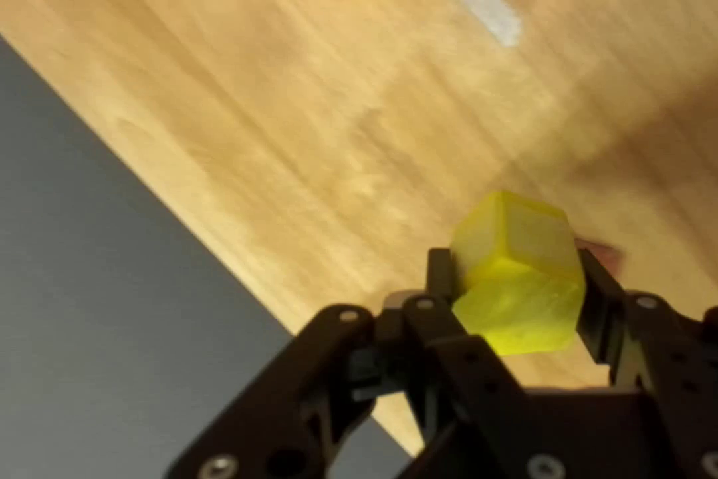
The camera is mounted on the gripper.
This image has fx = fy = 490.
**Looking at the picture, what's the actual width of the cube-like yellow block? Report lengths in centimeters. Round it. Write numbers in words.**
four centimetres

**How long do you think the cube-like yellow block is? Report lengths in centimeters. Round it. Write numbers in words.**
six centimetres

